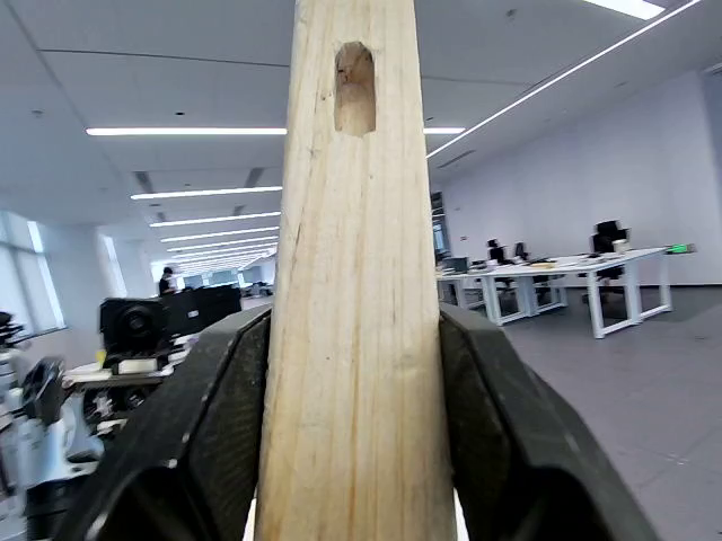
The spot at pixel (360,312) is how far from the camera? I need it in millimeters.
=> I'd estimate 79 mm.
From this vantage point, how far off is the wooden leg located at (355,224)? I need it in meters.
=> It's 0.085 m away.
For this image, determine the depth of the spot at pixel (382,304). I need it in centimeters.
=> I'd say 8.1 cm.
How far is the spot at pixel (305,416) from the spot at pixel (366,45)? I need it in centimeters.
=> It's about 9.9 cm.
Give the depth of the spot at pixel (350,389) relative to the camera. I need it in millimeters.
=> About 73 mm from the camera.
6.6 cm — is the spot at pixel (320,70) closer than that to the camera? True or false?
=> False
